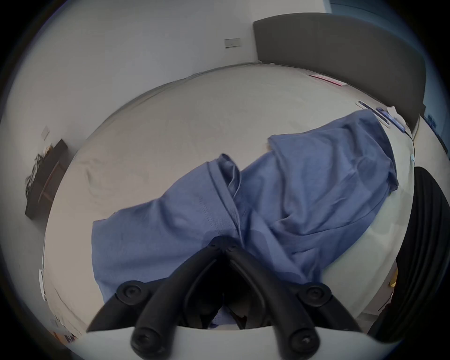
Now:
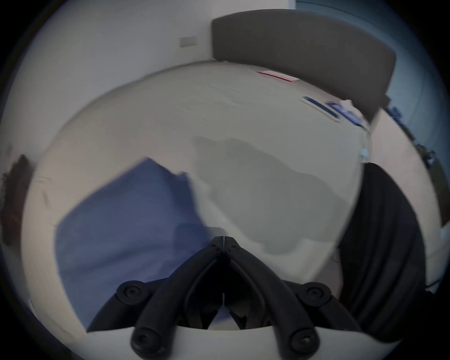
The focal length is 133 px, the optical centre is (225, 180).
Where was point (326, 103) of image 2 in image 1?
[376, 108]
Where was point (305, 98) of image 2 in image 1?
[360, 103]
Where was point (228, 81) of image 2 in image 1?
[287, 82]
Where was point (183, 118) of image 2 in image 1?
[262, 109]
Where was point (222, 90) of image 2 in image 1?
[287, 89]
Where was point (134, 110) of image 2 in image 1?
[199, 100]
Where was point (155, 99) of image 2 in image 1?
[220, 92]
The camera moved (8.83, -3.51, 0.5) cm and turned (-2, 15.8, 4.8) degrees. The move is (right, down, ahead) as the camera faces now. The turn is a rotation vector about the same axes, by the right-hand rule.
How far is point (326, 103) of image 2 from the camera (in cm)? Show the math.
Match in image 1: (376, 108)
Lens distortion: too large to triangulate
Depth ≈ 38.0 cm
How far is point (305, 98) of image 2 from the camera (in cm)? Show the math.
Match in image 1: (360, 103)
Lens distortion: too large to triangulate
Depth ≈ 37.5 cm
